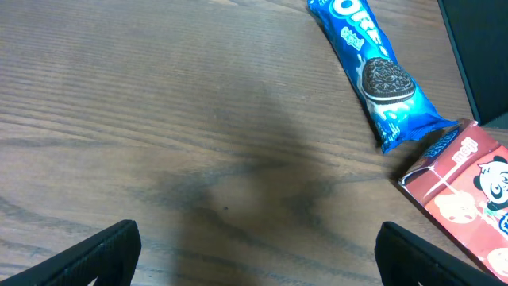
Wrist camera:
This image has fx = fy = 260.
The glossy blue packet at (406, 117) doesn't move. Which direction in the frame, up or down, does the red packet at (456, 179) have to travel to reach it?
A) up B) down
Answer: A
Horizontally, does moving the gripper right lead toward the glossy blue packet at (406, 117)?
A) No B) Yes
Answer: B
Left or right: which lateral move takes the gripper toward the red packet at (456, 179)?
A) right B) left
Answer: A
